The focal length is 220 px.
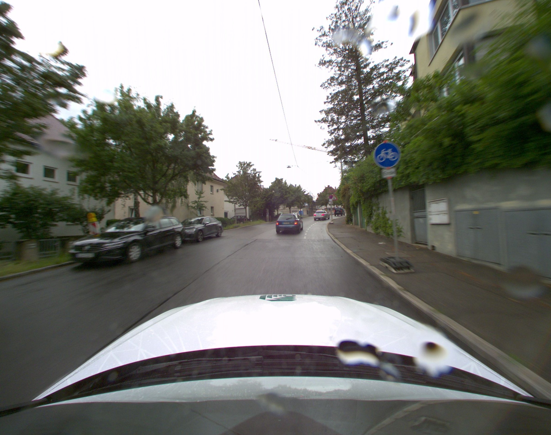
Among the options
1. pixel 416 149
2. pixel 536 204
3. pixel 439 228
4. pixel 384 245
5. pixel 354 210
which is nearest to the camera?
pixel 536 204

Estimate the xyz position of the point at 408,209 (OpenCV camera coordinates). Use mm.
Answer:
(5120, -315, 8521)

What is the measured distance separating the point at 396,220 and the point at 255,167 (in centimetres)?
2129

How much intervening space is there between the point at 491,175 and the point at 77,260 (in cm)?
1068

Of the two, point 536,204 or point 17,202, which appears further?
point 17,202

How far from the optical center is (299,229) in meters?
15.5

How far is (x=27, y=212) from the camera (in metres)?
11.9

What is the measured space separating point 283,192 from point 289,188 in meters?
1.96

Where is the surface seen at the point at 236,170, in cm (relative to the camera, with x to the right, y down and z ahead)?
(-511, -609, 2895)

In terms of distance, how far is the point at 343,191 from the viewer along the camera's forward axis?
2375cm

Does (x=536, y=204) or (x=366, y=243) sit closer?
(x=536, y=204)

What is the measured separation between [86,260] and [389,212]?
11630 mm

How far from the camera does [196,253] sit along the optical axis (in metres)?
8.34

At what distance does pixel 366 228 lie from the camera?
14574mm

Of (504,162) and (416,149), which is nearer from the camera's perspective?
(504,162)

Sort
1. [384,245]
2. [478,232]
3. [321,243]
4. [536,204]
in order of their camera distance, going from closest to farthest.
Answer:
1. [536,204]
2. [478,232]
3. [384,245]
4. [321,243]

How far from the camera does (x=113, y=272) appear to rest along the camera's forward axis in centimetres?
608

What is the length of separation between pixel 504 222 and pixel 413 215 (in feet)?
12.7

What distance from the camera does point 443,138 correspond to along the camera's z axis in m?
5.14

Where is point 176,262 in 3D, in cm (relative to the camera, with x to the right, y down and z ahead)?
(-311, 137, 700)

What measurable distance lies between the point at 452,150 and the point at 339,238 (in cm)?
639

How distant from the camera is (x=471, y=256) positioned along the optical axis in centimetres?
552

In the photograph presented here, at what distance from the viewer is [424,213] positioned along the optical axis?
25.3 feet
